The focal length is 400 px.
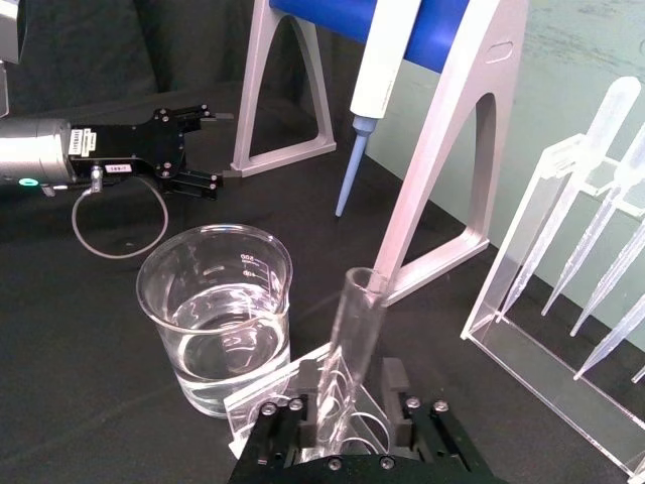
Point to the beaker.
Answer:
(217, 323)

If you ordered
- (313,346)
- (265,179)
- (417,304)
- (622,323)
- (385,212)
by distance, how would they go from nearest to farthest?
(622,323) < (313,346) < (417,304) < (385,212) < (265,179)

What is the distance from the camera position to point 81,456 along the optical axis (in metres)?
0.28

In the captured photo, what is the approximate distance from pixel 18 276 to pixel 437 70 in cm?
43.5

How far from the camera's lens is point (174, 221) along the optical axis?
47.1cm

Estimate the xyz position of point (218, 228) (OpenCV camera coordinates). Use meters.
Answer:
(-0.073, -0.010, 0.281)

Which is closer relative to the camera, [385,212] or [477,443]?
[477,443]

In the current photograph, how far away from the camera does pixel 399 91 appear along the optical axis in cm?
93.3

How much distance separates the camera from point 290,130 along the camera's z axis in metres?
0.67

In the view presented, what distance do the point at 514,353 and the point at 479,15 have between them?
0.878 ft

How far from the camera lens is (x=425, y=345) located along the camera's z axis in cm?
35.6

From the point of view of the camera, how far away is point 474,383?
32.7 centimetres

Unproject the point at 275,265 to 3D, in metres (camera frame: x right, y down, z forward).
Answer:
(-0.033, 0.016, 0.283)

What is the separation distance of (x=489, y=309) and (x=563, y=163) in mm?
147

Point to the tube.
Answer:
(353, 314)

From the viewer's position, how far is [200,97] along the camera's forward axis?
2.485 feet

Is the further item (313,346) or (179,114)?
(179,114)

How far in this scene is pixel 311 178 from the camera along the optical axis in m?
0.56

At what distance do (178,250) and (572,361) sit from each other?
1.117ft
